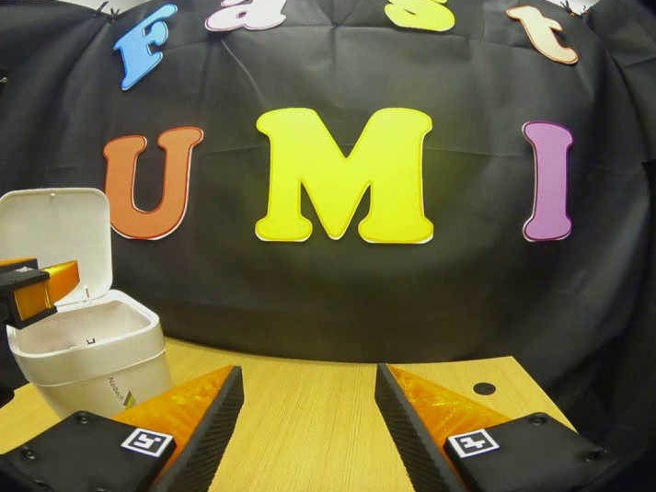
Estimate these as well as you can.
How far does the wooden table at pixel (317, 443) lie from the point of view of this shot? 395 mm
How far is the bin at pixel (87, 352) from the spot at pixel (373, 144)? 601 mm
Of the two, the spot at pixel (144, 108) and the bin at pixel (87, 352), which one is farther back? The spot at pixel (144, 108)
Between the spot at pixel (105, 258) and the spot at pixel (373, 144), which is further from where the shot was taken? The spot at pixel (373, 144)
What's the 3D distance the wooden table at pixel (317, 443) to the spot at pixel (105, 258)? 501 mm
